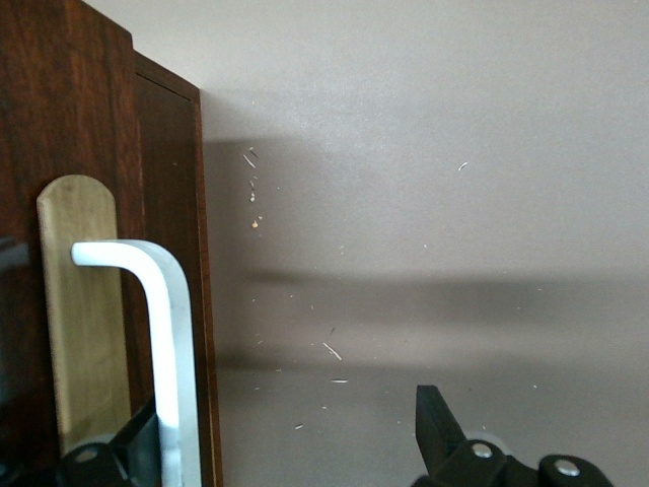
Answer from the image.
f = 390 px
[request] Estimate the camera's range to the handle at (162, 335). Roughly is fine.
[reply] 0.12 meters
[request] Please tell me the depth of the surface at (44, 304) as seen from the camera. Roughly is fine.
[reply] 0.12 meters
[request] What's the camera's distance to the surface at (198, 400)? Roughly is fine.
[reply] 0.27 meters
